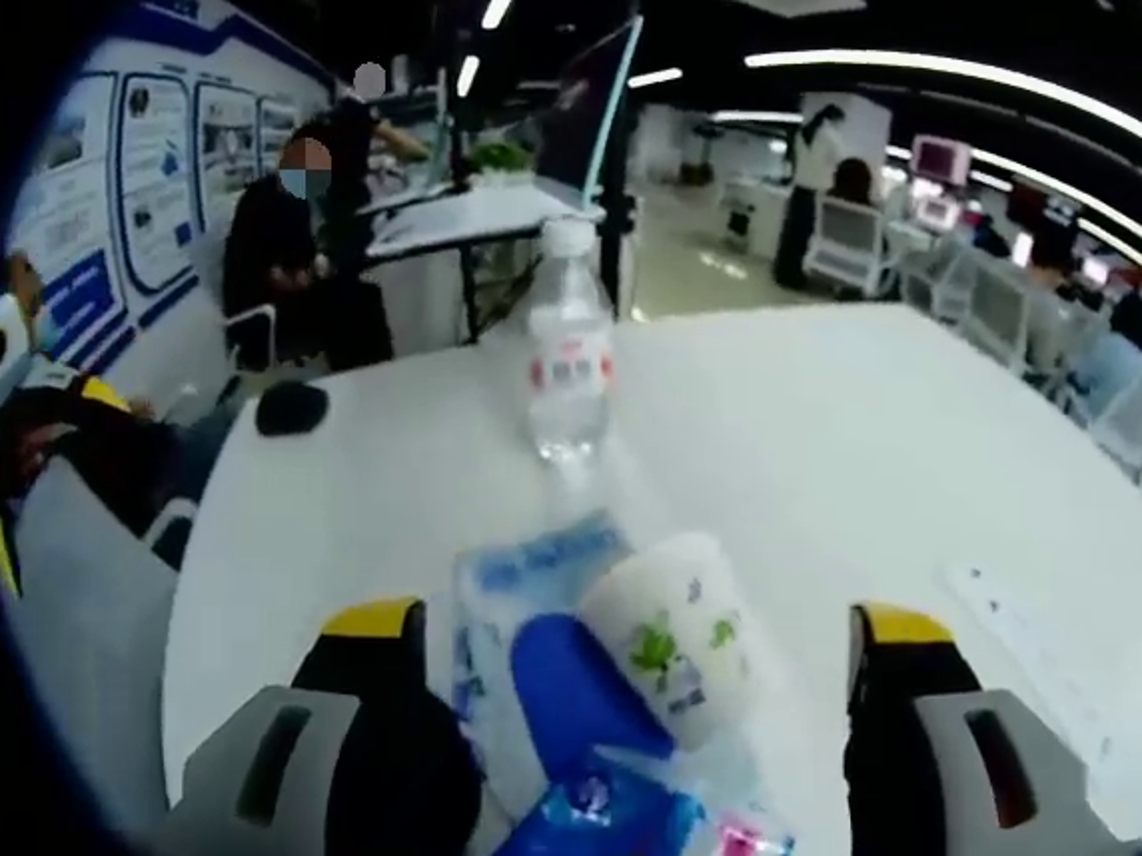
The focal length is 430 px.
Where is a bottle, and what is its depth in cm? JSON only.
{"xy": [568, 320], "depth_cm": 25.2}
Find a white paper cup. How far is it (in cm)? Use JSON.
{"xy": [665, 613], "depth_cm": 15.5}
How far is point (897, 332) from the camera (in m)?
0.627
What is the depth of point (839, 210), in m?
2.004
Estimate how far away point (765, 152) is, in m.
3.969
